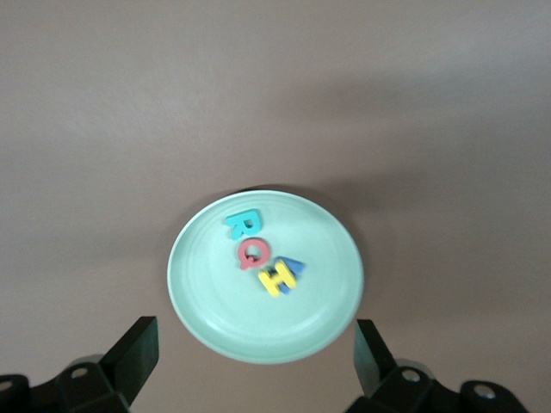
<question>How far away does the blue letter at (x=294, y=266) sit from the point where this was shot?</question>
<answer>About 14.0 inches</answer>
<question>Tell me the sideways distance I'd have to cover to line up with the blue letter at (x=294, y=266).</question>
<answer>Right by 1.1 inches</answer>
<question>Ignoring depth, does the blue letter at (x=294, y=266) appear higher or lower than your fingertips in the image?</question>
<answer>Higher</answer>
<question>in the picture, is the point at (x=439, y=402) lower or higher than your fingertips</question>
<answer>Lower</answer>
